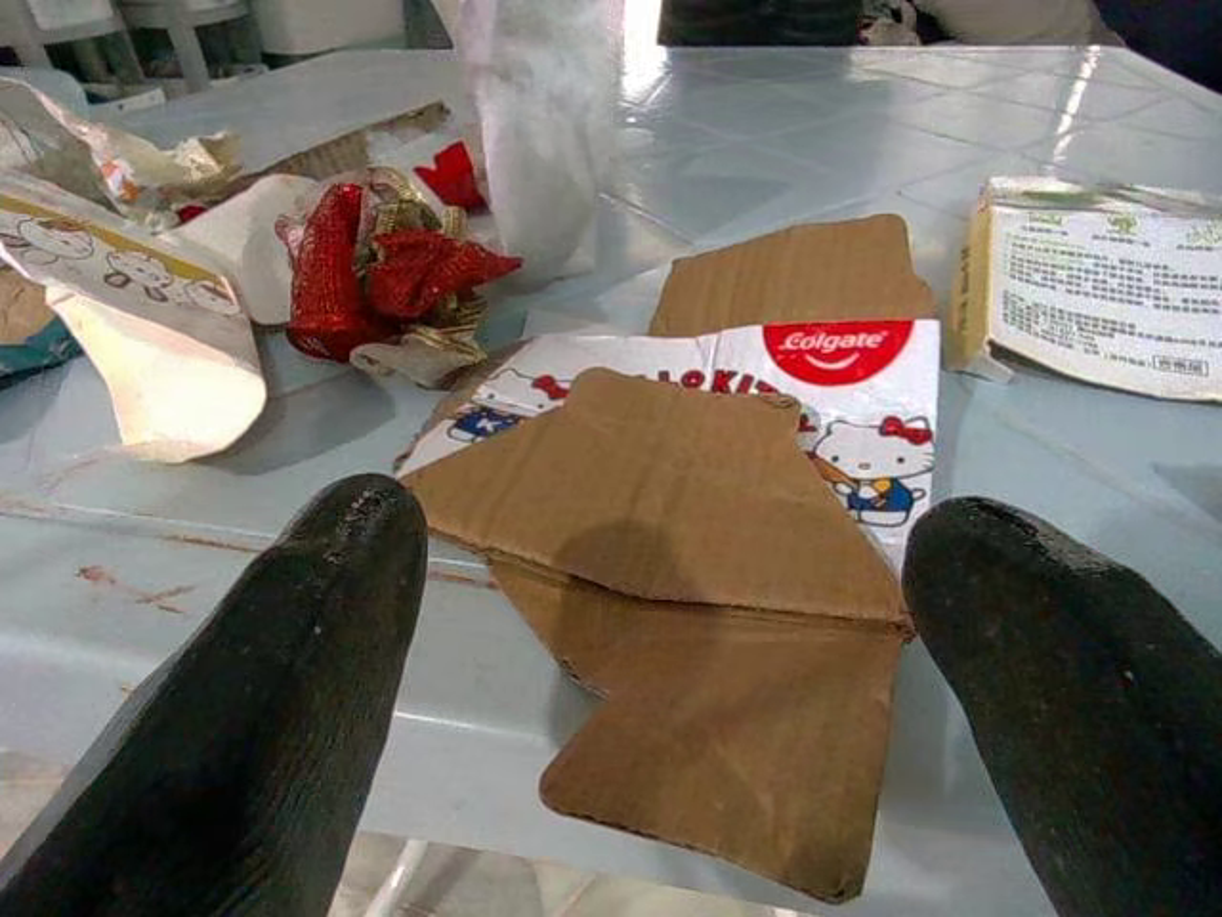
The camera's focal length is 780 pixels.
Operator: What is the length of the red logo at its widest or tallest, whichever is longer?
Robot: Around 30 mm.
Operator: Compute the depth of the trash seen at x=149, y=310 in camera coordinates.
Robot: Around 180 mm.
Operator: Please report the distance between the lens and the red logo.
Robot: Around 184 mm.
